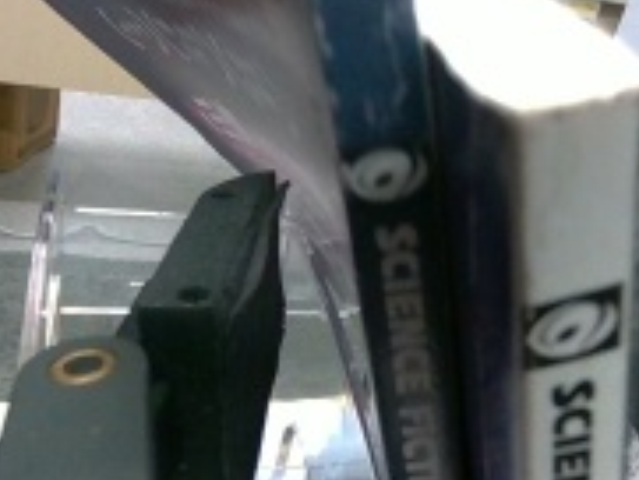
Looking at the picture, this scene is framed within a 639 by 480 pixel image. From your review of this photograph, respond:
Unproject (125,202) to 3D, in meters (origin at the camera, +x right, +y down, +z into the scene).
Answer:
(-0.434, -0.087, 1.763)

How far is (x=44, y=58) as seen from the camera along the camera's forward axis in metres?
1.379

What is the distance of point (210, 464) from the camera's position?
78mm

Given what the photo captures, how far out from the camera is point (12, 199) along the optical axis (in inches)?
66.43

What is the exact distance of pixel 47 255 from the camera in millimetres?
190

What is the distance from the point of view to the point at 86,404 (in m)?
0.067

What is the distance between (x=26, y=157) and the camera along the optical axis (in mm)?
1827

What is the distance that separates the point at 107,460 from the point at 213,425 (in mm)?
17

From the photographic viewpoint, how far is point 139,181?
186.2 centimetres

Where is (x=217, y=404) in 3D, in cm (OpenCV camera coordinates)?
(-1.0, 1.6, 7.6)

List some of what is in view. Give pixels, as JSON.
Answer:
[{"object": "leaning book", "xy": [510, 284]}]

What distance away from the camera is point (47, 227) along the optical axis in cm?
19.8
